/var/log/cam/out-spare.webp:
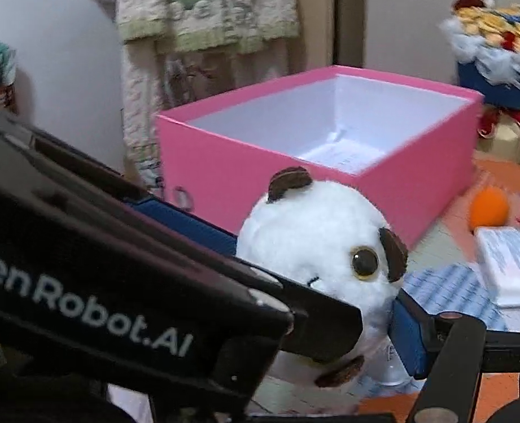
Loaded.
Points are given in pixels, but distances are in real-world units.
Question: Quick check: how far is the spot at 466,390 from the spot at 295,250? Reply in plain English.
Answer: Between the spot at 466,390 and the spot at 295,250, the distance is 0.071 metres.

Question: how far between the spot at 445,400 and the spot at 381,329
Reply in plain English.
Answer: Measured point to point, the spot at 445,400 and the spot at 381,329 are 0.069 metres apart.

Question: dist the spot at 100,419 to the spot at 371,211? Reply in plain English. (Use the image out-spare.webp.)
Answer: Measured in 3D, the distance from the spot at 100,419 to the spot at 371,211 is 0.104 metres.

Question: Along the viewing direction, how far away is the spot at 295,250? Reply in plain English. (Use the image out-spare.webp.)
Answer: The spot at 295,250 is at a depth of 0.124 metres.

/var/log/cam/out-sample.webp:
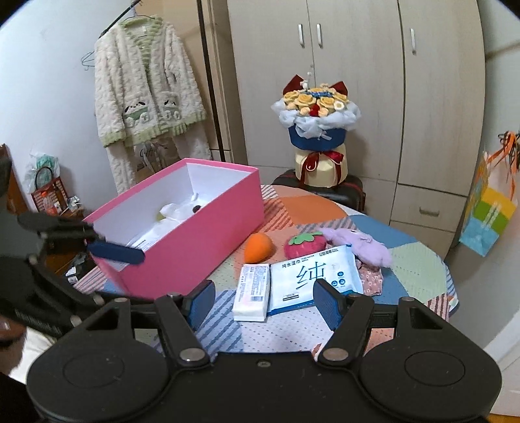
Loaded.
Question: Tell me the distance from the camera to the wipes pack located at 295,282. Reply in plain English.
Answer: The image puts the wipes pack located at 295,282 at a depth of 0.310 metres.

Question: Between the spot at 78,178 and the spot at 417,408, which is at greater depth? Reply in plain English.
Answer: Ranking the spot at 78,178 and the spot at 417,408 by depth, the farther comes out as the spot at 78,178.

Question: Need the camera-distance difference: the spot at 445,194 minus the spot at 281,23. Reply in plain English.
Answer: The camera's distance to the spot at 445,194 is greater than its distance to the spot at 281,23 by 0.106 metres.

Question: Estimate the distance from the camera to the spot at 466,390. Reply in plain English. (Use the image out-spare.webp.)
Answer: The camera is separated from the spot at 466,390 by 0.061 metres.

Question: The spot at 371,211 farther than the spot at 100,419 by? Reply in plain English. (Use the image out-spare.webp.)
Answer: Measured from the camera, the spot at 371,211 sits behind the spot at 100,419 by 0.078 metres.

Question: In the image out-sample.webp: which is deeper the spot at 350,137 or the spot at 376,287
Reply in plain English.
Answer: As for the spot at 350,137 and the spot at 376,287, the farther away is the spot at 350,137.

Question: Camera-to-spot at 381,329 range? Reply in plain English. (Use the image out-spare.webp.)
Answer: The estimated depth of the spot at 381,329 from the camera is 0.127 metres.

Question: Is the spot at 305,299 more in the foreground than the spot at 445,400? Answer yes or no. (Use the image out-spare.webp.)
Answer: no

